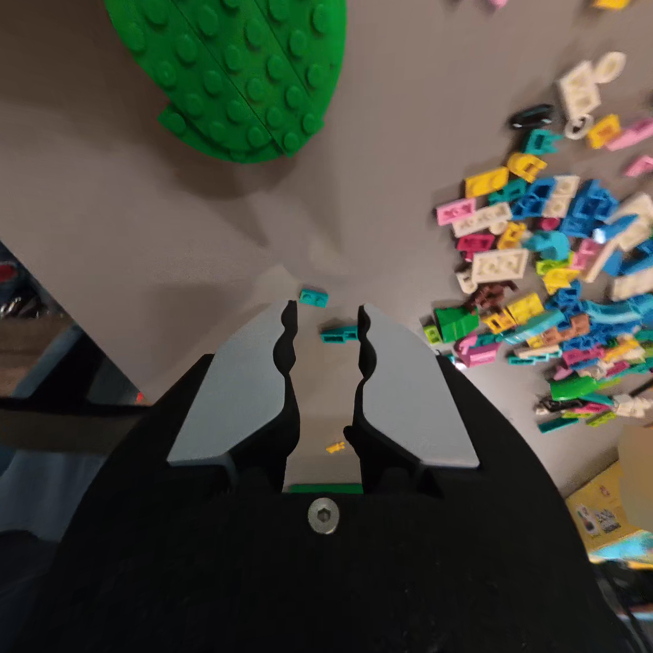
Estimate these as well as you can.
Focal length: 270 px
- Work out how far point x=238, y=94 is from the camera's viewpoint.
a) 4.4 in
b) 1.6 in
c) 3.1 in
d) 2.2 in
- c) 3.1 in
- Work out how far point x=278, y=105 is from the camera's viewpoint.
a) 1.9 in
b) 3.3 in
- b) 3.3 in
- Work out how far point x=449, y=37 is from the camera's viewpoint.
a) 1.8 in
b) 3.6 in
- b) 3.6 in
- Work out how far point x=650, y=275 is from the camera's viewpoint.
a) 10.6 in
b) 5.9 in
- b) 5.9 in
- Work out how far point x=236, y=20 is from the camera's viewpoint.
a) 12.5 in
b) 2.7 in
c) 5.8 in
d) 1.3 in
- b) 2.7 in
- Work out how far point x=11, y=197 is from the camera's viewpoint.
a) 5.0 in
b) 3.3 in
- a) 5.0 in
